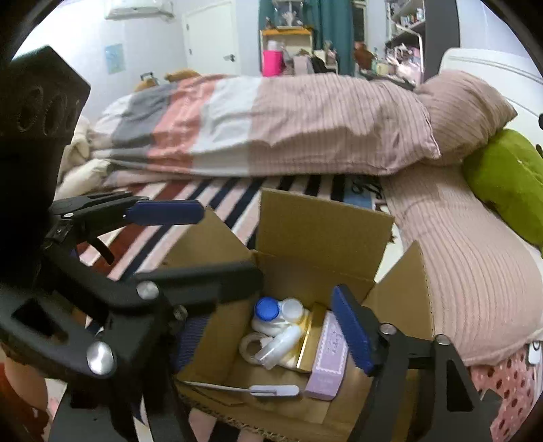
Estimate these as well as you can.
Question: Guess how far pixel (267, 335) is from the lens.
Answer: about 241 millimetres

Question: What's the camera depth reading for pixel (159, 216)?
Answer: about 137 millimetres

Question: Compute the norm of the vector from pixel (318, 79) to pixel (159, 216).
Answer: about 543 millimetres

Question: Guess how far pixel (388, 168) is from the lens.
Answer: about 373 millimetres

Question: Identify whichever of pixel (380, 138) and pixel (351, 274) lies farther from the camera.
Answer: pixel (380, 138)

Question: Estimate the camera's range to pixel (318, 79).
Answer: about 442 millimetres

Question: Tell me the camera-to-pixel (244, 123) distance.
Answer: about 455 millimetres

